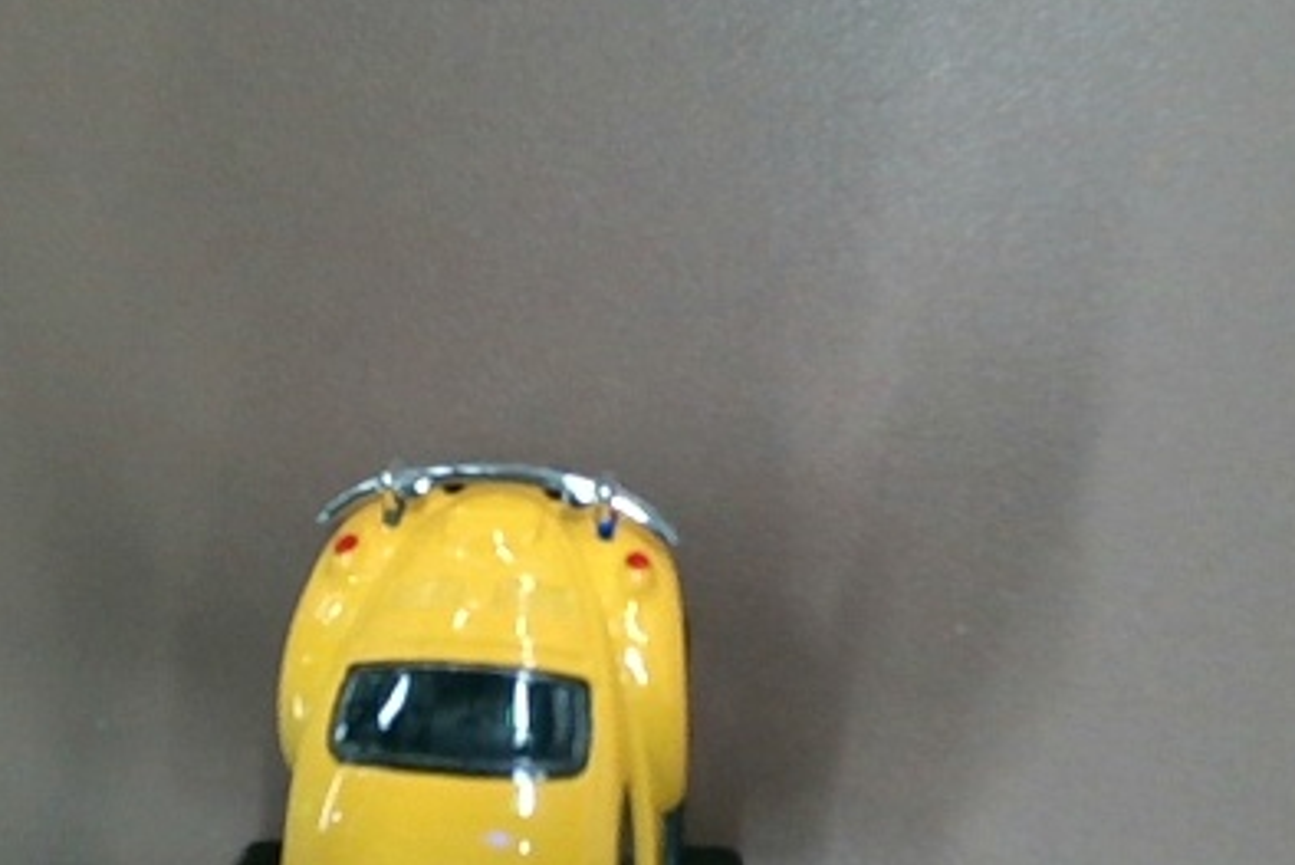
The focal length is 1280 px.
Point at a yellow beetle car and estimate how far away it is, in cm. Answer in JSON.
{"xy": [484, 656], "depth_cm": 13.2}
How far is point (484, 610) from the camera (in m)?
0.134
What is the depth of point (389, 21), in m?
0.151
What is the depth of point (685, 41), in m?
0.148
